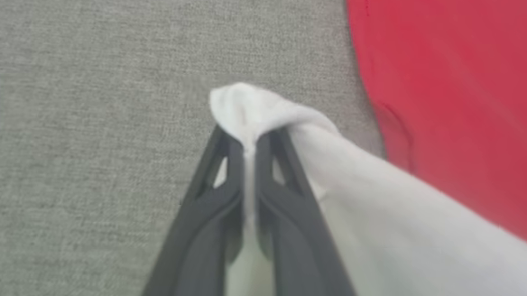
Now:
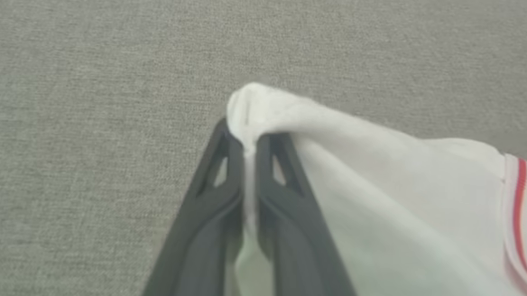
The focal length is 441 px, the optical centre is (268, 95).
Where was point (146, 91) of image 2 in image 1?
[183, 38]
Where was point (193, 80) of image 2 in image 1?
[236, 28]
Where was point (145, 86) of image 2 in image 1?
[182, 32]
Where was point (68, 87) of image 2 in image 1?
[94, 30]
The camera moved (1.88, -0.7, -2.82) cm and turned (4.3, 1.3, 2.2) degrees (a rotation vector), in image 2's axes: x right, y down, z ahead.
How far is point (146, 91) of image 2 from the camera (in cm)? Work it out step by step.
In image 1: (183, 38)
Lens distortion: small
Corrected for the turn = (183, 38) rotated by (-4.3, -1.3, -2.2) degrees = (172, 75)
Shift in x = 172 - 146 = 26 px
Pixels from centre = 172 - 268 = -96 px
Depth = (focal length · move right - pixels from centre · move ahead) / shift = (441 · 1.88 - (-96) · (-2.82)) / 26 = (829.08 - 270.72) / 26 = 558.36 / 26 = 21.5 cm
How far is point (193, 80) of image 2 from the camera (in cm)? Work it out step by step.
In image 1: (236, 28)
Lens distortion: small
Corrected for the turn = (236, 28) rotated by (-4.3, -1.3, -2.2) degrees = (224, 63)
Shift in x = 224 - 193 = 31 px
Pixels from centre = 224 - 268 = -44 px
Depth = (focal length · move right - pixels from centre · move ahead) / shift = (441 · 1.88 - (-44) · (-2.82)) / 31 = (829.08 - 124.08) / 31 = 705 / 31 = 22.7 cm
